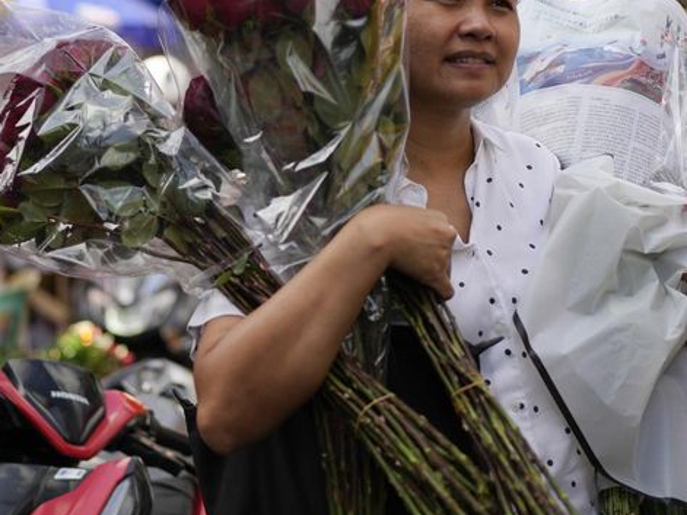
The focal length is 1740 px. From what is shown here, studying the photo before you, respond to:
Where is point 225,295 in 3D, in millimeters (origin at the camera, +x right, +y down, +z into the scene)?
(-168, 54, 2507)

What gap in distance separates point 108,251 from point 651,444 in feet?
2.79

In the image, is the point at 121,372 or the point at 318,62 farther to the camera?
the point at 121,372

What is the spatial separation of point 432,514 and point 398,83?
596 millimetres

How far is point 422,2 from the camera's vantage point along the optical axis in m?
2.54

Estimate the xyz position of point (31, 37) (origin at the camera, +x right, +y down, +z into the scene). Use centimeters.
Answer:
(-47, -33, 267)

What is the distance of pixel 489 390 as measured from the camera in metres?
2.46

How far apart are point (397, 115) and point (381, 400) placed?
15.6 inches

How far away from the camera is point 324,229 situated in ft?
8.01

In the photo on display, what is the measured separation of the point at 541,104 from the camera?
278cm

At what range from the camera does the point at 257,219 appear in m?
2.46

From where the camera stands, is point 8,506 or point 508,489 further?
point 8,506

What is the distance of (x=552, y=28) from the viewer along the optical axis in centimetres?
294

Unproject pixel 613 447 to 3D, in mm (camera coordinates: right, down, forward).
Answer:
(389, 274, 2489)

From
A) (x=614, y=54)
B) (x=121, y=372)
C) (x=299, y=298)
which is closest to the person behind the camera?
(x=299, y=298)

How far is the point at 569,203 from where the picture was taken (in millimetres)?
2512

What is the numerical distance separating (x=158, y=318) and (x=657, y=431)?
576 centimetres

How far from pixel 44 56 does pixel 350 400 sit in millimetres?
690

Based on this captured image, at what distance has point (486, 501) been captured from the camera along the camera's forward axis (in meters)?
2.42

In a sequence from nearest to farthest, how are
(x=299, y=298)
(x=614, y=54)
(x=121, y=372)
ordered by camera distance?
1. (x=299, y=298)
2. (x=614, y=54)
3. (x=121, y=372)

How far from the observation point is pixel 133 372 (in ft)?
21.0

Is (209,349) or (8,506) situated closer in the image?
(209,349)

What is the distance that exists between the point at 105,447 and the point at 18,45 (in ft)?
4.37
